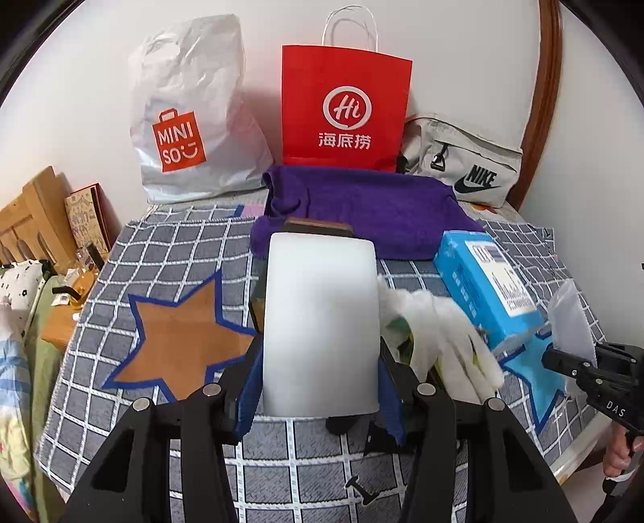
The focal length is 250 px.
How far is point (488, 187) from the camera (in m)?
0.44
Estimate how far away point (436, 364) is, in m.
0.15
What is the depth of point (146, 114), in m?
0.25
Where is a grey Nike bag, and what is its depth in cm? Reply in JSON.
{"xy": [481, 169], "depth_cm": 41.7}
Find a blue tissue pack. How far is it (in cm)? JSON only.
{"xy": [477, 273], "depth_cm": 23.6}
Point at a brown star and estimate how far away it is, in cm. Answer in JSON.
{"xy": [186, 338], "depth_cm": 22.2}
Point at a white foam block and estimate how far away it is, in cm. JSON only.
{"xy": [320, 316], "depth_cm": 10.1}
